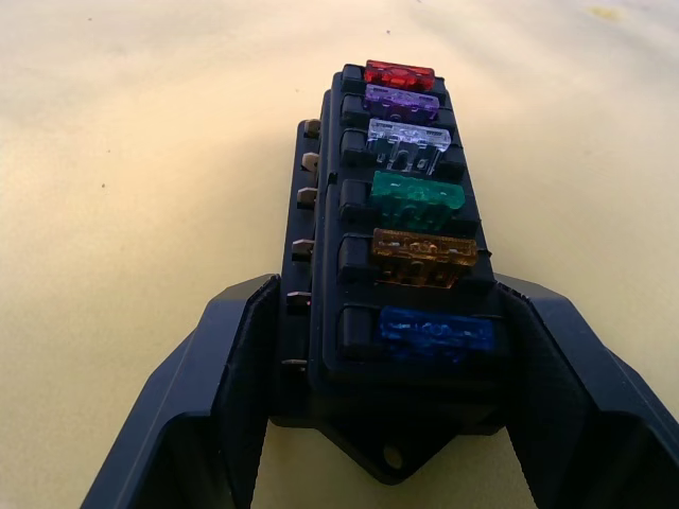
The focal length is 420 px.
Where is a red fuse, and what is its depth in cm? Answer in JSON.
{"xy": [414, 79], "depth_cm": 12.4}
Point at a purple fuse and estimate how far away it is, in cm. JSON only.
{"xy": [393, 105], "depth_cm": 11.2}
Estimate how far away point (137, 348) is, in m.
0.098
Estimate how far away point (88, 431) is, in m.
0.086
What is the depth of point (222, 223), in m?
0.123
